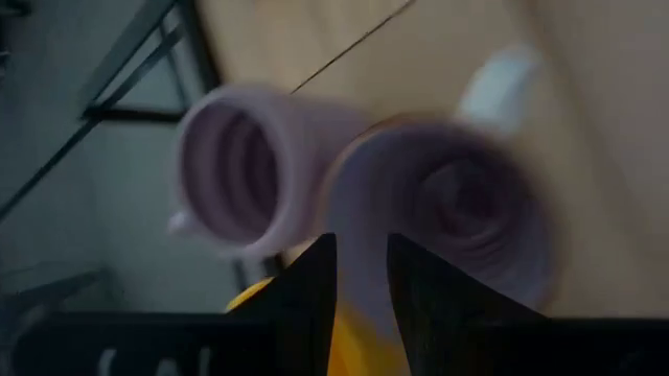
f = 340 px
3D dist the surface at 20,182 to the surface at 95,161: 121 cm
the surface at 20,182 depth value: 255 cm
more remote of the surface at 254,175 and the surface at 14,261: the surface at 14,261
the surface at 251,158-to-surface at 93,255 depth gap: 187 cm
